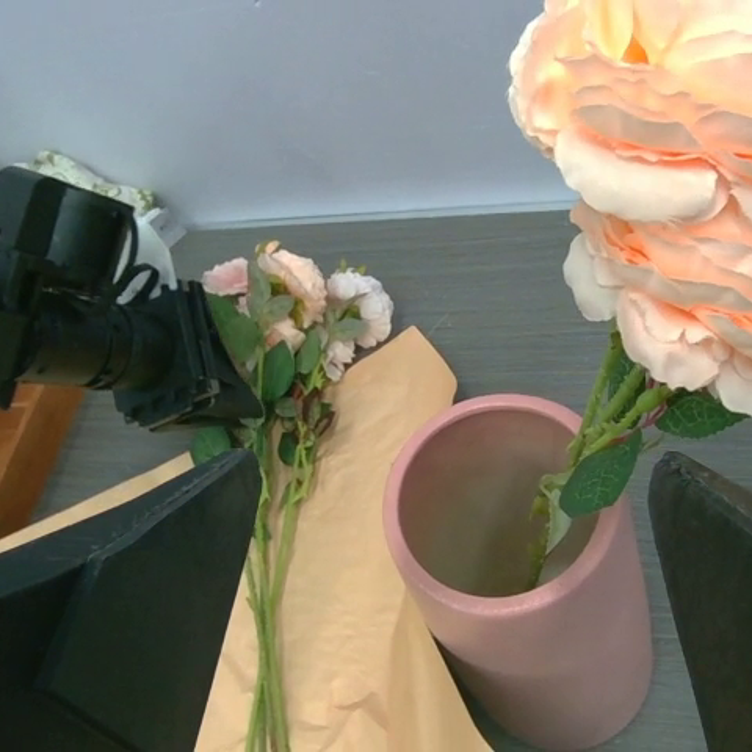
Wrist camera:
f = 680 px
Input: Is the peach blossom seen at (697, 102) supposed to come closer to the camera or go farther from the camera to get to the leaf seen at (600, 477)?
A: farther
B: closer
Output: A
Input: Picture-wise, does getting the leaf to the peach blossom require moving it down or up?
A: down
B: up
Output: B
